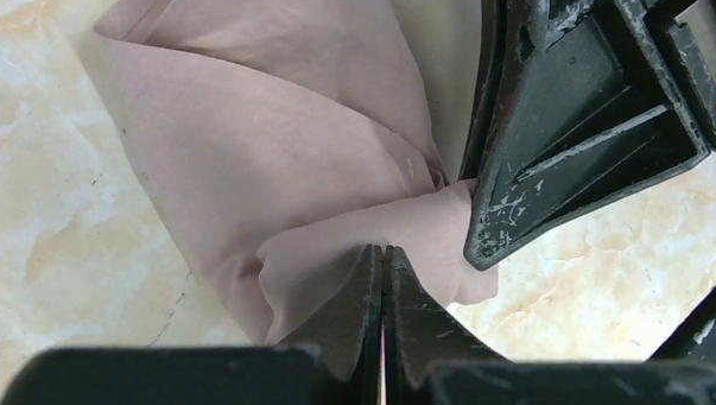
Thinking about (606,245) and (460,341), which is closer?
(460,341)

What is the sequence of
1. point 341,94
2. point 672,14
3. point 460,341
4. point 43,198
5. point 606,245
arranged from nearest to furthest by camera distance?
point 460,341 < point 672,14 < point 43,198 < point 341,94 < point 606,245

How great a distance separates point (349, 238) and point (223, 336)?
2.12 inches

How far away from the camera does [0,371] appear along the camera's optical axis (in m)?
0.150

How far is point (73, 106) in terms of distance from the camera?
16.0cm

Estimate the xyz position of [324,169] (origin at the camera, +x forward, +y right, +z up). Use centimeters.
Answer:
(17.3, -1.1, 1.1)

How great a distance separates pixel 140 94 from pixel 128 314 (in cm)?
6.8

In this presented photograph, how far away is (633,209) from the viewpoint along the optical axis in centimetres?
23.8

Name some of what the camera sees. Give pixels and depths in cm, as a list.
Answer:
- cloth (264,109): 16.5 cm

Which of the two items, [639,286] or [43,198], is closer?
[43,198]

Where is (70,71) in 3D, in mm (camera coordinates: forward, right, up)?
(161, -88, 40)

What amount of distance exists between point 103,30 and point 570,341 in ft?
0.708

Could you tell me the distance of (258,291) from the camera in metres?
0.167

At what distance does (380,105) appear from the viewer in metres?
0.182

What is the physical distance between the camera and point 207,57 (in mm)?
157

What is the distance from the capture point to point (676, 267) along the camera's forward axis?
24.6 centimetres

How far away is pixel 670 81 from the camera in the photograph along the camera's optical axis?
5.16 inches

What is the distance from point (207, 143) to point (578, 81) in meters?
0.113
